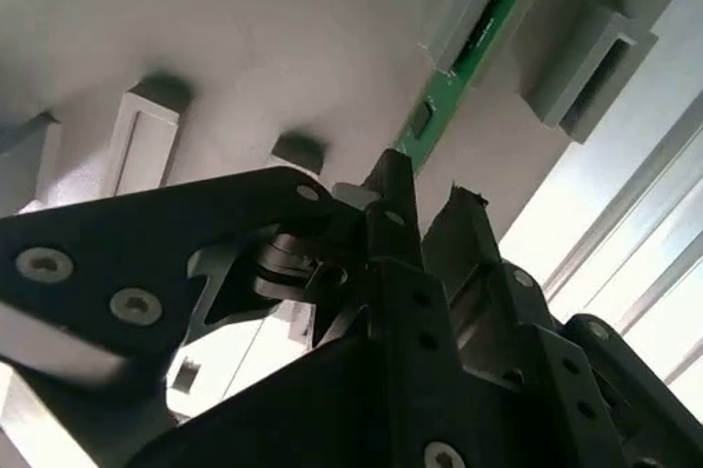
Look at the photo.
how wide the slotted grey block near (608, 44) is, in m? 0.021 metres.
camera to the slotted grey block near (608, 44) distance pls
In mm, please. 147 millimetres.
